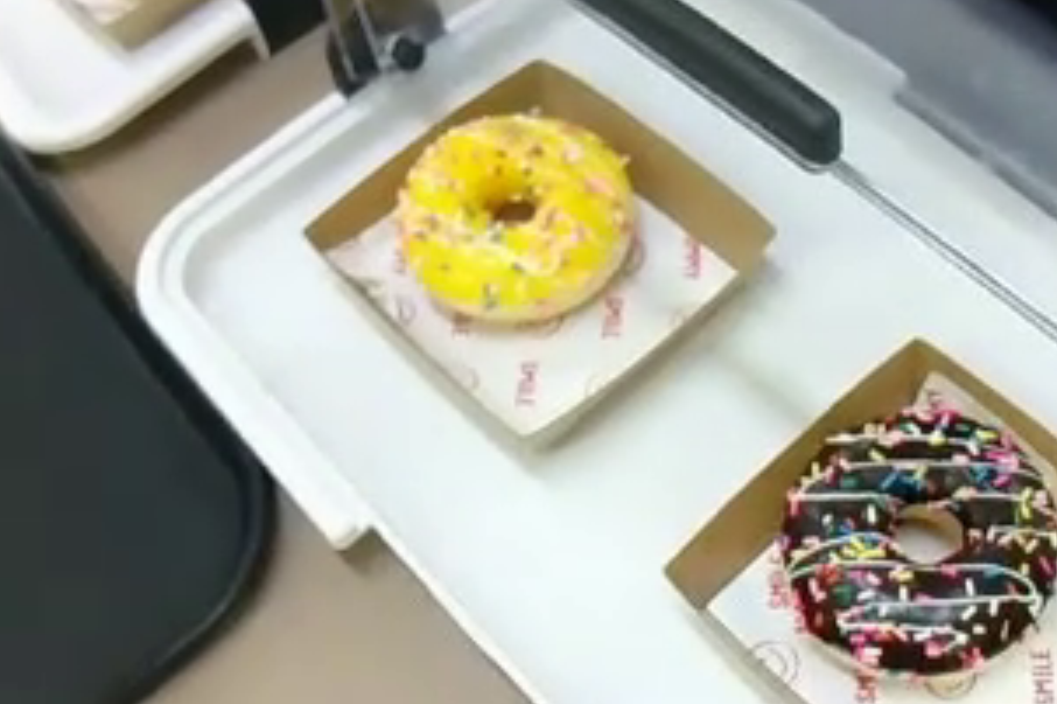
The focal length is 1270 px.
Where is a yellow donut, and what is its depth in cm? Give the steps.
Location: (516, 211)
Edge pixels: (400, 218), (635, 218)
Span in the image = 635 - 400 = 235 px
True span ≈ 9.2 cm
Distance from the camera = focal length × true span / span in the image = 1270 × 9.2 / 235 = 49.7 cm
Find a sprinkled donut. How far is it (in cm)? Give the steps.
Location: (929, 467)
Edge pixels: (795, 590), (1052, 499)
Span in the image = √((1052 - 795)² + (590 - 499)²) = 273 px
True span ≈ 9.0 cm
Distance from the camera = focal length × true span / span in the image = 1270 × 9.0 / 273 = 41.9 cm
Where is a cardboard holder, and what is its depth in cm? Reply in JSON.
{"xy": [740, 530], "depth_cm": 42.7}
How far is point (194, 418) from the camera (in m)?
0.50
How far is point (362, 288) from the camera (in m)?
0.50
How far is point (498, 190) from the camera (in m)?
0.50
